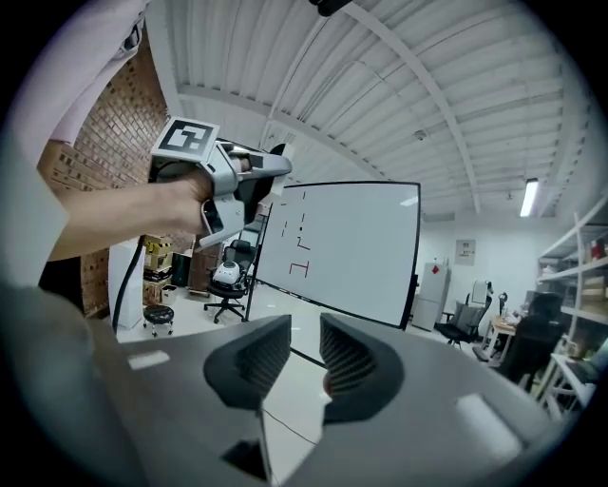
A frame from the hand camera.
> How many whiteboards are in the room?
There is one whiteboard.
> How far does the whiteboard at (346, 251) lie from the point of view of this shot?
92 cm
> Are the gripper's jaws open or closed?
Open, with a gap between them.
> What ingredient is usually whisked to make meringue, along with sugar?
Egg whites.
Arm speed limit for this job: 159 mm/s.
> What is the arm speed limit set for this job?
The arm speed limit is 159 mm/s.
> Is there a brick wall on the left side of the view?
Yes, there is a brick wall on the left.
